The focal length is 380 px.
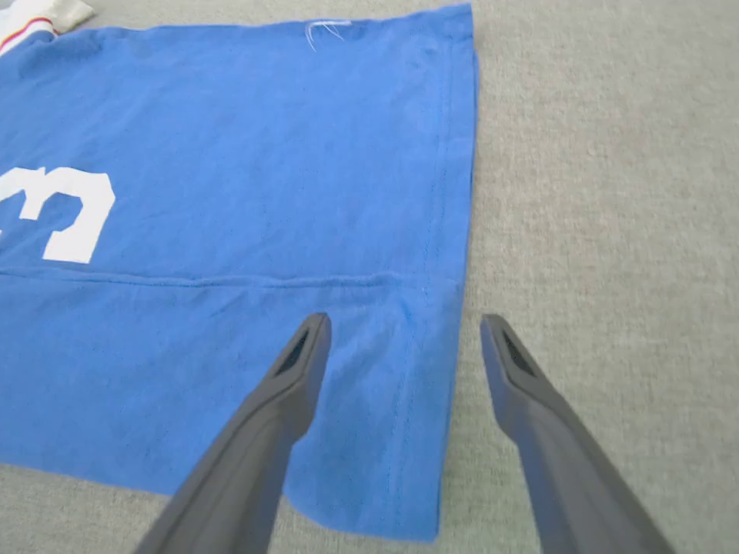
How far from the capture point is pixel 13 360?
18.7cm

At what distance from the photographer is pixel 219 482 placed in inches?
2.59

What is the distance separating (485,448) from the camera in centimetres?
14.1

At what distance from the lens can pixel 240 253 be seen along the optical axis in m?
0.18

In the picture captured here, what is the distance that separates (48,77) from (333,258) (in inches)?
9.81

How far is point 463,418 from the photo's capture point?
146 millimetres

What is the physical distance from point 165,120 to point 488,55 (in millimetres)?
193

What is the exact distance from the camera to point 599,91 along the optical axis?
7.68 inches

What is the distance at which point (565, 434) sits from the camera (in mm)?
67

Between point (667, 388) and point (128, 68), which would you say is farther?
point (128, 68)

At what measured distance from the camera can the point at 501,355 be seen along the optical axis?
91 millimetres

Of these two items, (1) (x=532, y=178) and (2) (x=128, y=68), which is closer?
(1) (x=532, y=178)

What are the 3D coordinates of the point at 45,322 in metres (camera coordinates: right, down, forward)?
(-0.154, 0.022, 0.190)

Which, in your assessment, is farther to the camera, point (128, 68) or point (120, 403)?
point (128, 68)

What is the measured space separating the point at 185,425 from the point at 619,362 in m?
0.18

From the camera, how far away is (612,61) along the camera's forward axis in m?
0.20

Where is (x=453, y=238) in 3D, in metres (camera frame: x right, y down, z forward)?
(0.038, -0.017, 0.168)

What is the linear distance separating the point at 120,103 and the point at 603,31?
30.3 cm

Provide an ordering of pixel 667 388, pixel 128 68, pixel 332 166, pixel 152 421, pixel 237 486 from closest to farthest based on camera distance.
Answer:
pixel 237 486, pixel 667 388, pixel 152 421, pixel 332 166, pixel 128 68

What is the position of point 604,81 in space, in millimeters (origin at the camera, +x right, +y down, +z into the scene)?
(132, -111, 198)

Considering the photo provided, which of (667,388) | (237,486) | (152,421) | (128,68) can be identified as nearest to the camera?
(237,486)

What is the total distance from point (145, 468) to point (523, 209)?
19.4cm

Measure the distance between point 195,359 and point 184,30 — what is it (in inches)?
8.72
